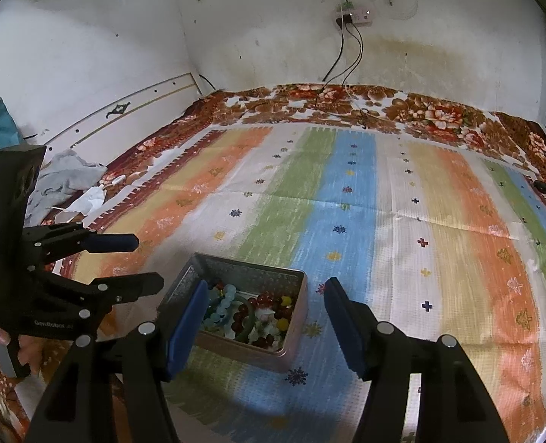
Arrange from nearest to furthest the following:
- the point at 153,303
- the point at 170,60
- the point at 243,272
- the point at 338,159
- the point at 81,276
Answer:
the point at 243,272, the point at 153,303, the point at 81,276, the point at 338,159, the point at 170,60

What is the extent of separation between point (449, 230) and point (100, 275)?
647 millimetres

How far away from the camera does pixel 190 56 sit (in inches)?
45.99

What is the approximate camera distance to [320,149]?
615 millimetres

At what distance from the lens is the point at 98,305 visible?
0.107m

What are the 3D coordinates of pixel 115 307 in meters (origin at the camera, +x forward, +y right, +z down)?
(0.293, -0.253, 0.137)

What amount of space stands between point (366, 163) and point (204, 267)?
1.488 feet

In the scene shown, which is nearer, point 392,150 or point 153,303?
point 153,303

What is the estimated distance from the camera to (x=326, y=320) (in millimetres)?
255

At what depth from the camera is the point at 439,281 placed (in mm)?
266

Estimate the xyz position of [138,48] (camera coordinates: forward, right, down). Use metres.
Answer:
(0.845, -0.722, -0.953)

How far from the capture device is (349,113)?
857mm

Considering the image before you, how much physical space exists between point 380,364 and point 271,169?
527 millimetres

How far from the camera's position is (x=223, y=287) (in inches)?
11.54

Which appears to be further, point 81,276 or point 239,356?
point 81,276

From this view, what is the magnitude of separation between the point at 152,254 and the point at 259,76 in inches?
47.07

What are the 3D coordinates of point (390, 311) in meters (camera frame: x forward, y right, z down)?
(0.248, 0.148, 0.112)

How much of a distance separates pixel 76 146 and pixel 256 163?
0.823 metres

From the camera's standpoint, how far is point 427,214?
37.2 centimetres

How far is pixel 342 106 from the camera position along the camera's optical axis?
90.3 centimetres

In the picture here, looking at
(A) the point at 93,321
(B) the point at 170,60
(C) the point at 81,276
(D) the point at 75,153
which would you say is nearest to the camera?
(A) the point at 93,321

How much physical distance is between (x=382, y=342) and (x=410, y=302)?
0.239 m
